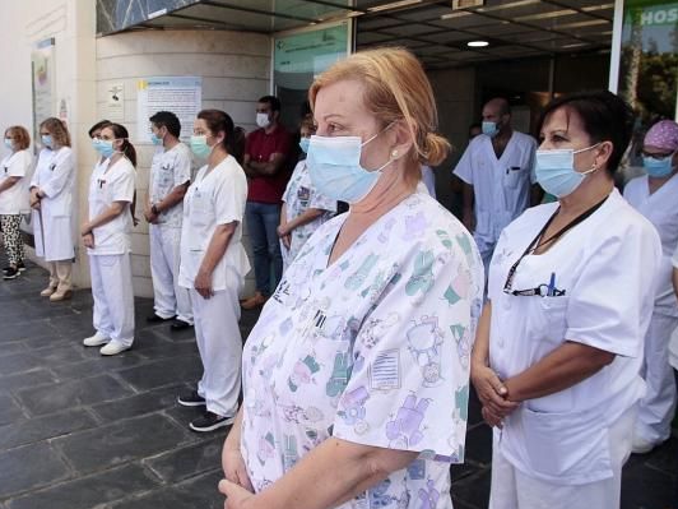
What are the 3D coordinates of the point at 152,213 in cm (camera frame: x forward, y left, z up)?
(583, 171, 37)

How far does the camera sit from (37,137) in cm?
827

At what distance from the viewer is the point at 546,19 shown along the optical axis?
650cm

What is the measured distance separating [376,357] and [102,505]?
2.42 m

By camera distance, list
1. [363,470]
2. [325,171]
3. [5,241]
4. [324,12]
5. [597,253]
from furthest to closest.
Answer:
[5,241] → [324,12] → [597,253] → [325,171] → [363,470]

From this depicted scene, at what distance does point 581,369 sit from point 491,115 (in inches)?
168

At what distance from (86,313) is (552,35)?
5871 mm

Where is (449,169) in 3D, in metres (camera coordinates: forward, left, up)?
(11.19, -1.79, 1.43)

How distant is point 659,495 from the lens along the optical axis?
3498 millimetres

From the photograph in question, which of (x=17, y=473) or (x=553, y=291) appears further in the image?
(x=17, y=473)

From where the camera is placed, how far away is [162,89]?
666cm

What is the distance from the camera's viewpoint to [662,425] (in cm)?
405

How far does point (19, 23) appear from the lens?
8699mm

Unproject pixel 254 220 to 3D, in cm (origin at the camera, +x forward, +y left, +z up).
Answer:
(653, 87, 35)

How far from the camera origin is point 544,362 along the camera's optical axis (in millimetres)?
1986

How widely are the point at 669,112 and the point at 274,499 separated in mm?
3830

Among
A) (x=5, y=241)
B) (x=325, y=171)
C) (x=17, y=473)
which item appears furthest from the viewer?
(x=5, y=241)

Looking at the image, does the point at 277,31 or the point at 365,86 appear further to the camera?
the point at 277,31

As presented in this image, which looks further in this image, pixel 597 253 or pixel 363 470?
pixel 597 253

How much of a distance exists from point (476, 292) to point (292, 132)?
5.24 m

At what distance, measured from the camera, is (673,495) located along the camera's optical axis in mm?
3333

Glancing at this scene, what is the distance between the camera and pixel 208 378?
13.5ft

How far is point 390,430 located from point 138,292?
6.30 metres
